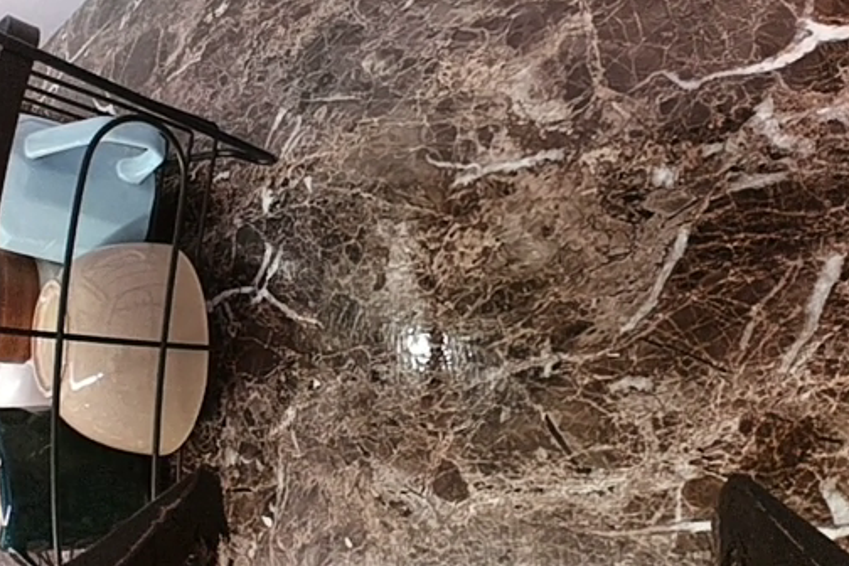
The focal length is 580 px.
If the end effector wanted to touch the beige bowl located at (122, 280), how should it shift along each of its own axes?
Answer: It's 160 mm left, 37 mm down and 136 mm forward.
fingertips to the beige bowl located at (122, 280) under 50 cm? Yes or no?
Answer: Yes.
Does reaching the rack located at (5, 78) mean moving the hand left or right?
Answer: Left, that's it.
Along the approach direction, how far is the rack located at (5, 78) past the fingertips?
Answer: It's 98 mm.
